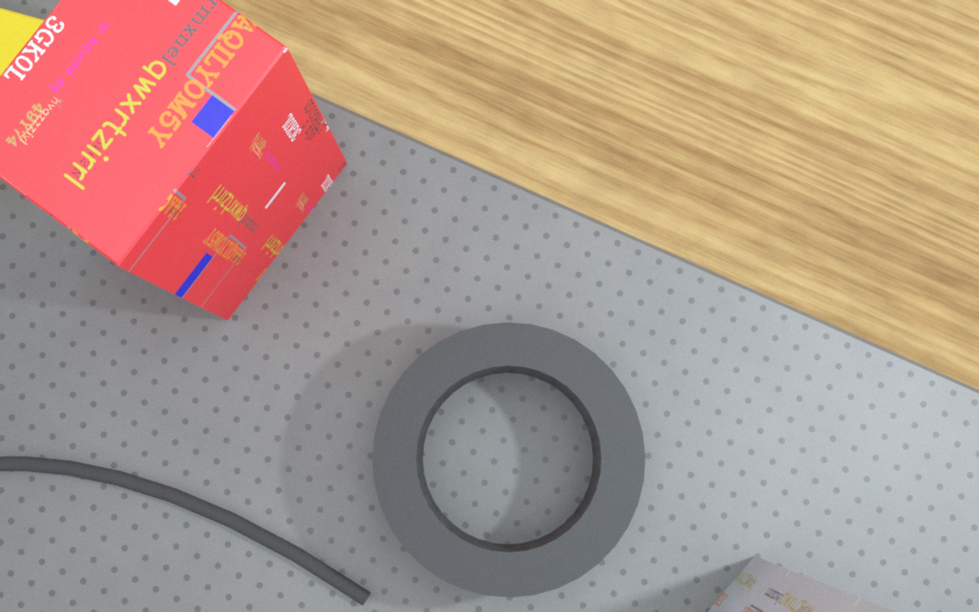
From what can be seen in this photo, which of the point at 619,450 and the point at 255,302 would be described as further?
the point at 255,302

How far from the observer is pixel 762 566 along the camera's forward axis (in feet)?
1.78

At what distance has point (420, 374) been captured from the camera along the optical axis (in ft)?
1.75

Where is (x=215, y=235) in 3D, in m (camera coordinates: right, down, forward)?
(-0.103, -0.027, 0.485)

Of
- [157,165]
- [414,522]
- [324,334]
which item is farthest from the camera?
[324,334]

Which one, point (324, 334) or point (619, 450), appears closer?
point (619, 450)

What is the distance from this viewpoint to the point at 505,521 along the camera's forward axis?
0.57 metres

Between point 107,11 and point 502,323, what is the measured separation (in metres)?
0.20

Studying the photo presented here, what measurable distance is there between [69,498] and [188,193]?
0.690ft

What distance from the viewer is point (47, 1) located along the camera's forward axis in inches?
23.69

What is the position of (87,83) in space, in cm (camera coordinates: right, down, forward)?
(-13.1, -7.3, 42.2)

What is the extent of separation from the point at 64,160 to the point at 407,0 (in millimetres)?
1020

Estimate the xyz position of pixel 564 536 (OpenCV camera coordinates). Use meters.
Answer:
(0.030, 0.094, 0.525)

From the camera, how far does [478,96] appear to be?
4.542 ft

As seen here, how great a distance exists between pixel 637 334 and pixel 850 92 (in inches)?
35.23

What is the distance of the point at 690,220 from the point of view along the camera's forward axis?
136.7 centimetres

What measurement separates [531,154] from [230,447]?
0.85 meters

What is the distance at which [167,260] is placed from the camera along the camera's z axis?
0.45m

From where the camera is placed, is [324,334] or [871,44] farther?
[871,44]

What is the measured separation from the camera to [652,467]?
1.887ft

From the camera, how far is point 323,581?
0.57 m

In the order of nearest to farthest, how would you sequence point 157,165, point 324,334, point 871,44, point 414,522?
point 157,165 → point 414,522 → point 324,334 → point 871,44
